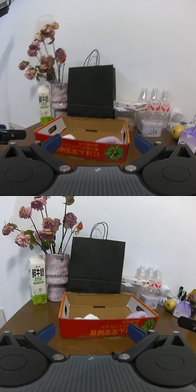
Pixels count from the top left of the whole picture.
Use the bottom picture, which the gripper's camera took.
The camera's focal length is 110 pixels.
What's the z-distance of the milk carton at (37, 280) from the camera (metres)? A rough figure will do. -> Approximately 0.47 m
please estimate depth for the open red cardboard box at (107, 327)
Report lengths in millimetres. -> Approximately 316 mm
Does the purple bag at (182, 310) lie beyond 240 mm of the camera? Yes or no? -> Yes
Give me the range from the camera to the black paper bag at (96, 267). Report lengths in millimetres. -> Approximately 522 mm
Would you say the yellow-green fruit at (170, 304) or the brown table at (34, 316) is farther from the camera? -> The yellow-green fruit
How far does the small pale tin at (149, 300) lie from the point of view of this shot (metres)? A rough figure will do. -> Approximately 0.57 m
